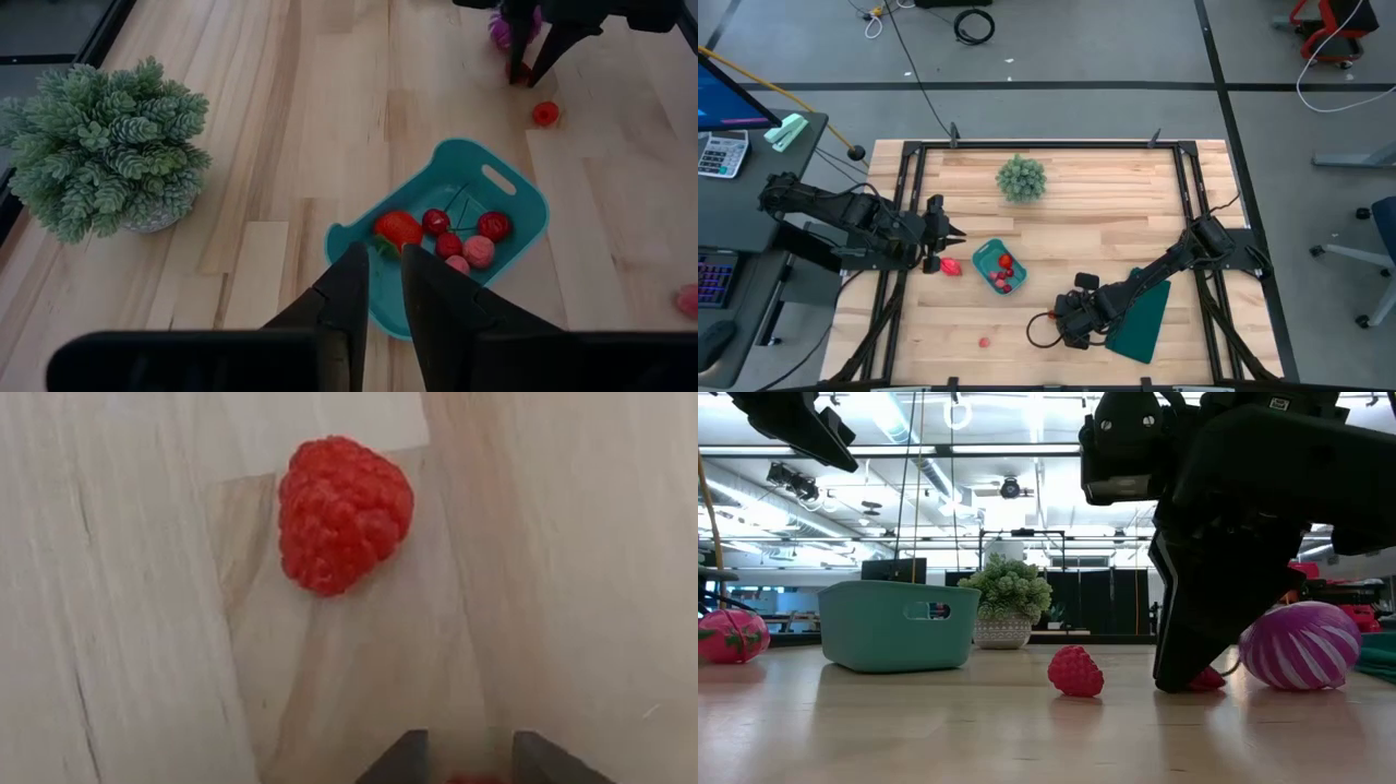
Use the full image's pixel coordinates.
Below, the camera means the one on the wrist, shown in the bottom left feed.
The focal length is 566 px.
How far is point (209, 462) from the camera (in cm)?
10.0
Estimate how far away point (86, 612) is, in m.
0.099
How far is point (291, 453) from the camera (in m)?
0.101
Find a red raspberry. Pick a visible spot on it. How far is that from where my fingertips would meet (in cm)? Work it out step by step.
Where the fingertips would meet: at (479, 749), depth ≈ 10.9 cm
Red raspberry: at (342, 511), depth ≈ 9.0 cm
Forward = object depth - fingertip depth = 9.0 - 10.9 = -1.9 cm
Right of the fingertips ≈ -2.4 cm
Down from the fingertips ≈ -4.1 cm
Total distance = √(forward² + right² + down²) = √((-1.9)² + (-2.4)² + (-4.1)²) = 5.1 cm
